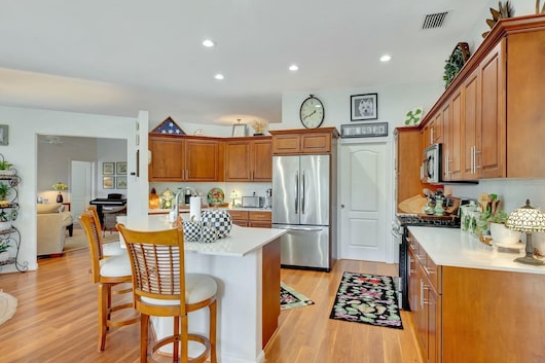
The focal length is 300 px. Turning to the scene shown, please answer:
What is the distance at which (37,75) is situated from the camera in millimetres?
4551

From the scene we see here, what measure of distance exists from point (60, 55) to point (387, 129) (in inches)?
186

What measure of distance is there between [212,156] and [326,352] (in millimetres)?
4313

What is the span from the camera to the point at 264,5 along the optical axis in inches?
103

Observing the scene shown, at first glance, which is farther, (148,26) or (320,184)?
(320,184)

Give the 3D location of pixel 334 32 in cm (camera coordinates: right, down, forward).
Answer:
(64, -154, 309)

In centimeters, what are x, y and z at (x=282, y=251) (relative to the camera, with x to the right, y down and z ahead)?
(16, 114, 498)

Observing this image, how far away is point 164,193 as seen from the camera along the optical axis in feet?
19.6

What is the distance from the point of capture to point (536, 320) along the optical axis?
1620 mm

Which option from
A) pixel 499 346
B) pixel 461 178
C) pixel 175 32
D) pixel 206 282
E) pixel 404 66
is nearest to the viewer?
pixel 499 346

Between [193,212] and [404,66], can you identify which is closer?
[193,212]

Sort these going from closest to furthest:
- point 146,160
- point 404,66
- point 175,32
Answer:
point 175,32 → point 404,66 → point 146,160

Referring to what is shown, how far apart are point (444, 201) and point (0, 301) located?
17.5ft

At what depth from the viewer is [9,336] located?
271 cm

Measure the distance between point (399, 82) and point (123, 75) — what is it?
166 inches

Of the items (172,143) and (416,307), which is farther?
(172,143)

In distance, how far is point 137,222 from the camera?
3.28 metres

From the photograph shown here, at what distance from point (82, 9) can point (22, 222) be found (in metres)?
3.66

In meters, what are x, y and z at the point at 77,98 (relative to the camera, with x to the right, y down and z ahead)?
(-3.81, -1.63, 5.85)

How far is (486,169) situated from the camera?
195cm

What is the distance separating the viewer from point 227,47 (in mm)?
3459

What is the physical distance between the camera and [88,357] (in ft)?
7.96

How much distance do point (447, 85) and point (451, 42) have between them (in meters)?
0.83
